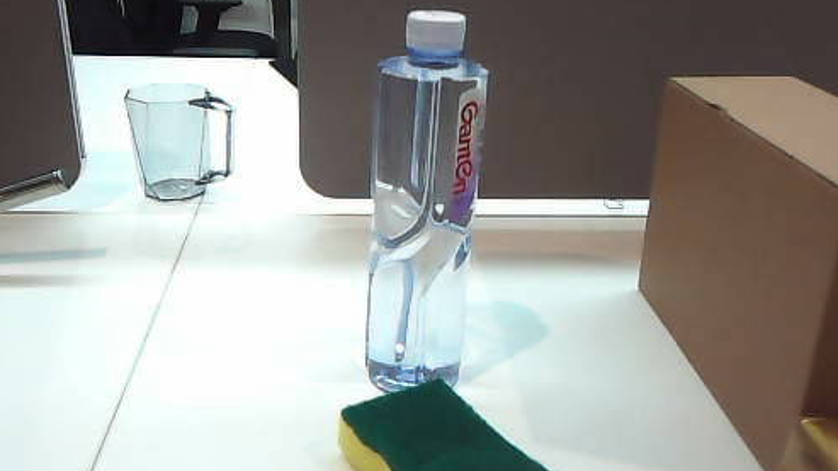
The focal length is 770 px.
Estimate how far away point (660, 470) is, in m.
0.430
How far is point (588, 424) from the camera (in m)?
0.467
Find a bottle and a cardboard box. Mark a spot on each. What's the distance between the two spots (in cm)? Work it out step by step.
Bottle: pixel (430, 90), depth ≈ 40.7 cm
Cardboard box: pixel (767, 261), depth ≈ 42.3 cm
Gap in the image plane ≈ 20.6 cm
Depth gap = 42.3 - 40.7 = 1.6 cm
Distance = sqrt(gap in the image plane^2 + depth gap^2) = sqrt(20.6^2 + 1.6^2) = 20.7 cm
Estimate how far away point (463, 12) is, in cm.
67.0
